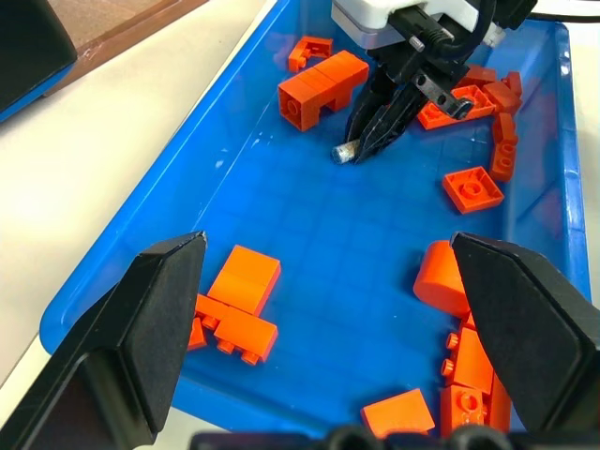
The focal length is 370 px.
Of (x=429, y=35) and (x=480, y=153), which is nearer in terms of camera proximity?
(x=429, y=35)

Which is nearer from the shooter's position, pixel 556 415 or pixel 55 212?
pixel 556 415

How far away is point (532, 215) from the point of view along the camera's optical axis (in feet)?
0.700

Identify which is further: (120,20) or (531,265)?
(120,20)

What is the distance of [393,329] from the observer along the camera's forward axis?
0.669 ft

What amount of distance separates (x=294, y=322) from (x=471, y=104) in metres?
0.164

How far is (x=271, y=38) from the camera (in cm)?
28.9

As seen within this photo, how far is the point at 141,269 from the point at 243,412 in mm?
89

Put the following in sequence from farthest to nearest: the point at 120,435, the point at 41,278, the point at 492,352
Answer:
1. the point at 41,278
2. the point at 492,352
3. the point at 120,435

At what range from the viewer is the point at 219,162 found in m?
0.256

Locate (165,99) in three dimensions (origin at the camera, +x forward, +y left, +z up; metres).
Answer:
(0.315, 0.114, 0.110)

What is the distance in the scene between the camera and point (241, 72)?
0.259 m

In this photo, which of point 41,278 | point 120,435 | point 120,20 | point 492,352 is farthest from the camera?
point 120,20

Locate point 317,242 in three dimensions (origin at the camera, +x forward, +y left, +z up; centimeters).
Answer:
(23.5, -1.2, -0.9)

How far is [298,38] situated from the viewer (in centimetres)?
33.9

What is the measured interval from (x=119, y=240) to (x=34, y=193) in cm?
13.0

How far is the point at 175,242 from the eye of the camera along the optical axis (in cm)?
8.9

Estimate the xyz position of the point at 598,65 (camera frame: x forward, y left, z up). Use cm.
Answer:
(33.9, -27.8, 15.2)

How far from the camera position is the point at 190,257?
8.9cm

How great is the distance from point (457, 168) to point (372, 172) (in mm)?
62

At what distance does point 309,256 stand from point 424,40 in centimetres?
13.4

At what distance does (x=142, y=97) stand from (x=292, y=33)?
14.3 cm

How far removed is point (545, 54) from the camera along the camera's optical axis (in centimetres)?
28.0
